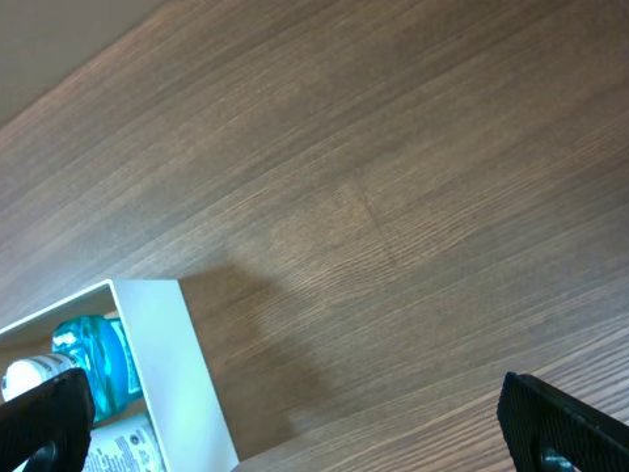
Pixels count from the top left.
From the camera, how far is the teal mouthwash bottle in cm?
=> 30.1 cm
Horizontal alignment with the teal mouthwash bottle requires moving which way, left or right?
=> left
